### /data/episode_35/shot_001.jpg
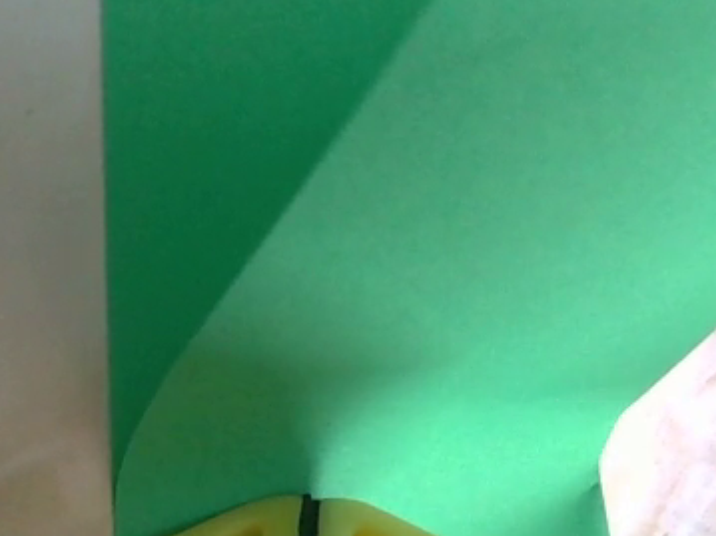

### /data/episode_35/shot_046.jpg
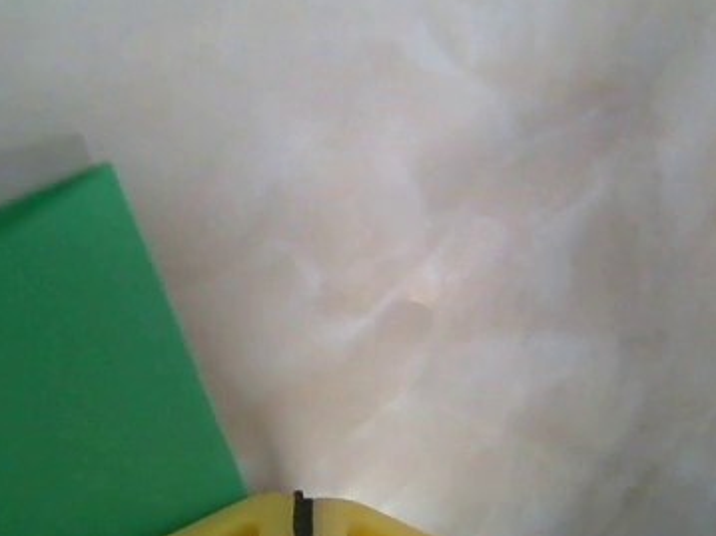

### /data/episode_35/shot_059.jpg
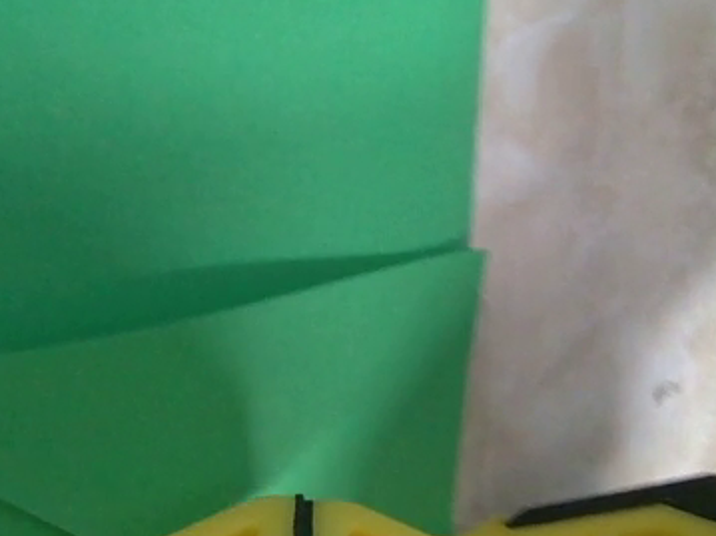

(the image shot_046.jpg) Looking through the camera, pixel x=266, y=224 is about 0.087 metres away.
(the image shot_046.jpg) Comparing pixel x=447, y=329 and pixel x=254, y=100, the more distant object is pixel x=447, y=329.
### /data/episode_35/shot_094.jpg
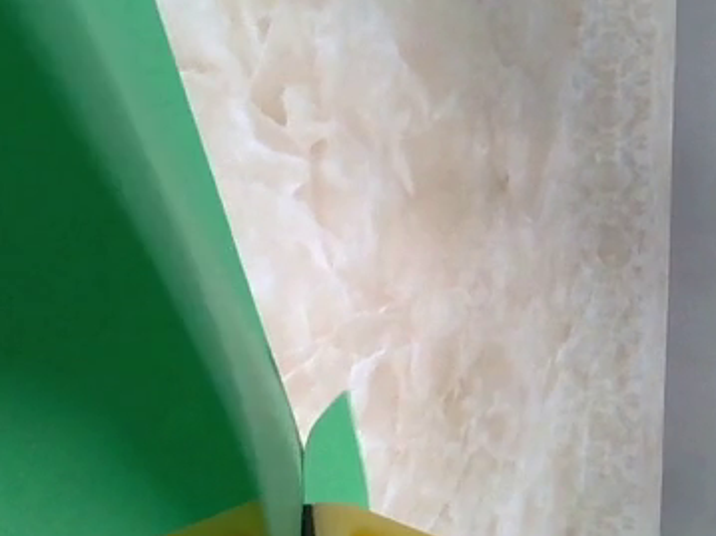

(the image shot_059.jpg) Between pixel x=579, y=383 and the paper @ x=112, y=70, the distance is 0.120 metres.
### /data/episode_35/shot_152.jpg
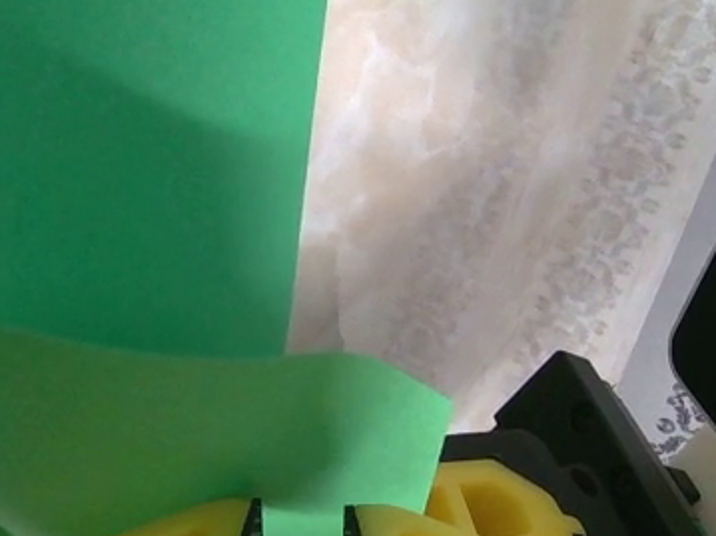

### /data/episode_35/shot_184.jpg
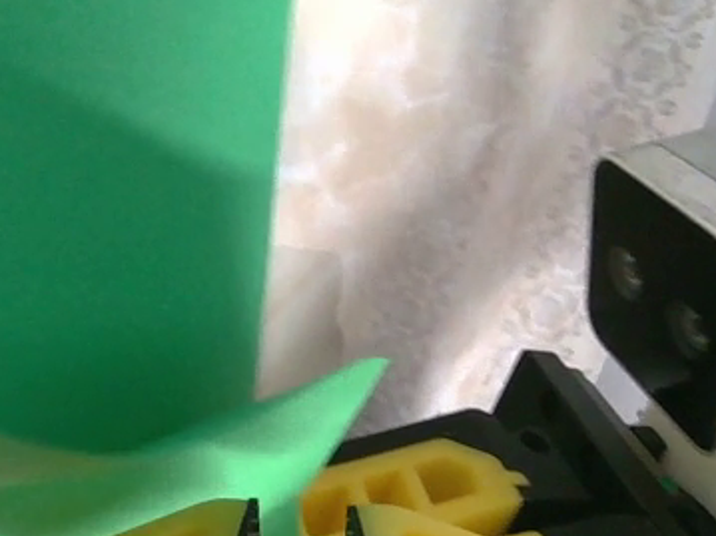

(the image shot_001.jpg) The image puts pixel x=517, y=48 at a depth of 0.086 metres.
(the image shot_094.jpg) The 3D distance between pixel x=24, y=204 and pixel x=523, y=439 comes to 0.276 metres.
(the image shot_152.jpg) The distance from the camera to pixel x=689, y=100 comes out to 0.395 metres.
